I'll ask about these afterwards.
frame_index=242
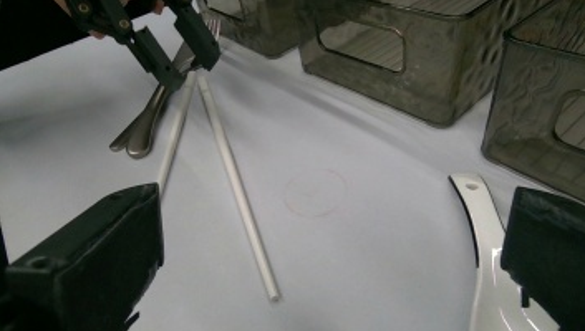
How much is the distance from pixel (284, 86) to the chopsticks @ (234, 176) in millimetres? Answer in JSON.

{"estimate_mm": 112}

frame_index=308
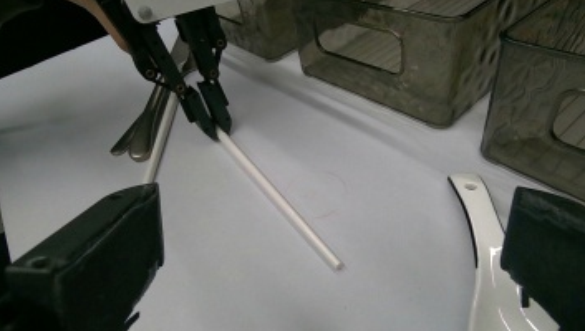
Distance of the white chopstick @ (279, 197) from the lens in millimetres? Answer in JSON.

{"estimate_mm": 228}

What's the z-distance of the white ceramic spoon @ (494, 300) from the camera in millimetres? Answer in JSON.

{"estimate_mm": 156}

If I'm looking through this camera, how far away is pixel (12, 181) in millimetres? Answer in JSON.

{"estimate_mm": 304}

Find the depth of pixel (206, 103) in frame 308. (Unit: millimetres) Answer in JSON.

{"estimate_mm": 282}

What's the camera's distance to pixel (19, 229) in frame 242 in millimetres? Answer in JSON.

{"estimate_mm": 250}

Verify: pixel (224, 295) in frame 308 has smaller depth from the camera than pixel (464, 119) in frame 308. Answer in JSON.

{"estimate": true}

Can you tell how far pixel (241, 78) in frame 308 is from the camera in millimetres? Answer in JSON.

{"estimate_mm": 353}

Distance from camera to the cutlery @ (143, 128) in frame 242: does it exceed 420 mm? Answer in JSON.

{"estimate": false}

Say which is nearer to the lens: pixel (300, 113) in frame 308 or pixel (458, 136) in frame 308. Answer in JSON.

{"estimate": "pixel (458, 136) in frame 308"}

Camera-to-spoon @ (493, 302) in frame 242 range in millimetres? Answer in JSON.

{"estimate_mm": 156}

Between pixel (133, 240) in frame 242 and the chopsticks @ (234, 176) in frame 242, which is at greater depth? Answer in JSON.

{"estimate": "chopsticks @ (234, 176) in frame 242"}

